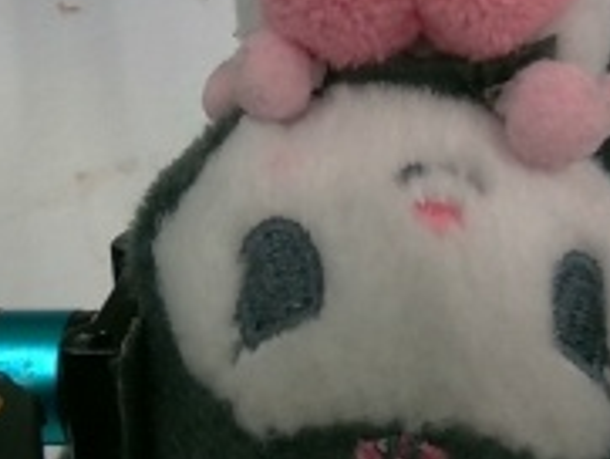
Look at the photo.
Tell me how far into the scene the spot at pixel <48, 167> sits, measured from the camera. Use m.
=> About 0.275 meters from the camera.
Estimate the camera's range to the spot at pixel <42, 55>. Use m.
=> Its depth is about 0.304 meters.
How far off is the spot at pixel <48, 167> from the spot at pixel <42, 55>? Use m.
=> The distance is about 0.059 meters.
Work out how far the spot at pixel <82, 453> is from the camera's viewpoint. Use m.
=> 0.074 meters from the camera.
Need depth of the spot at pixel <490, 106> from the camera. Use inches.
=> Roughly 2.5 inches.
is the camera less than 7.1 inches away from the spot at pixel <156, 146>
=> no
